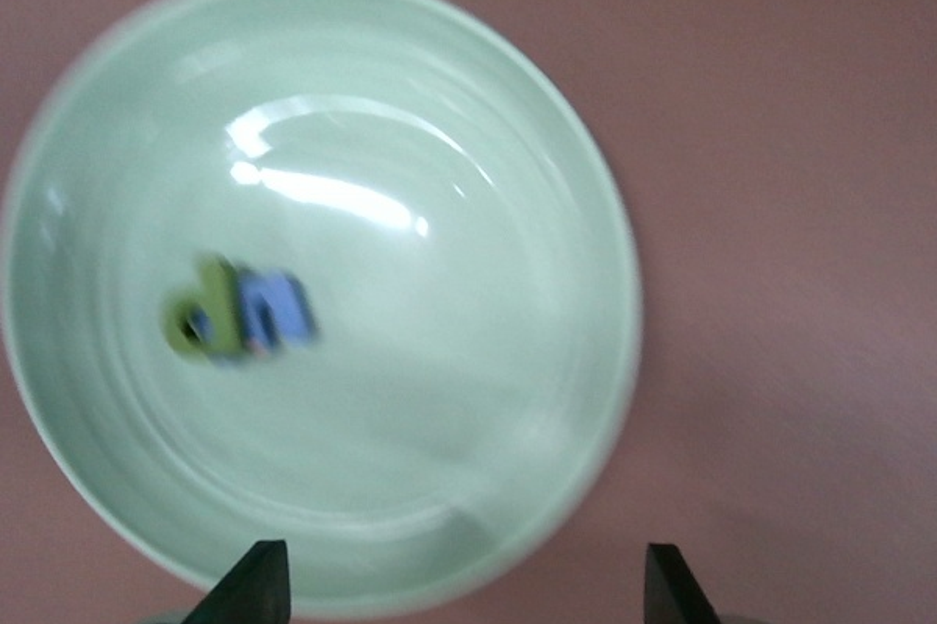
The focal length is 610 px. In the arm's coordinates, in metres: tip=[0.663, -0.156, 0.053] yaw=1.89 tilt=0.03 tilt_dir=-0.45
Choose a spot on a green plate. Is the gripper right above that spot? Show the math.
Green plate: pixel (328, 130)
Spot straight below the gripper: (476, 519)
Gap right in the image: about -0.047 m
Gap up in the image: about 0.131 m
Image right, in the arm's axes = (cos(yaw), sin(yaw)) = (cos(1.89), sin(1.89)) = (-0.314, 0.949)
Image up, in the arm's axes = (-sin(yaw), cos(yaw)) = (-0.949, -0.314)
Move = gap right * image right + gap up * image up = -0.047 * (-0.314, 0.949) + 0.131 * (-0.949, -0.314) = (-0.110, -0.086) m
New position = tip + move = (0.663, -0.156) + (-0.110, -0.086) = (0.553, -0.242) m
Distance to move = sqrt((-0.110)^2 + (-0.086)^2) = 0.140 m
Lined up (within 0.02 m)? 0.140 >= 0.02, so no
